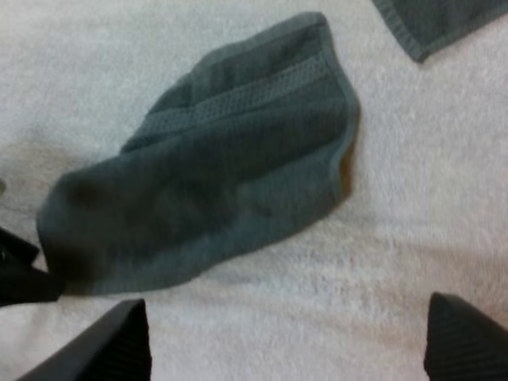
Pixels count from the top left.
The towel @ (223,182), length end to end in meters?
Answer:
My estimate is 0.329 meters.
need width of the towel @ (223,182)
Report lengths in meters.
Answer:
About 0.170 meters across.
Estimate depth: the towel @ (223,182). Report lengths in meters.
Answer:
Maybe 0.431 meters.
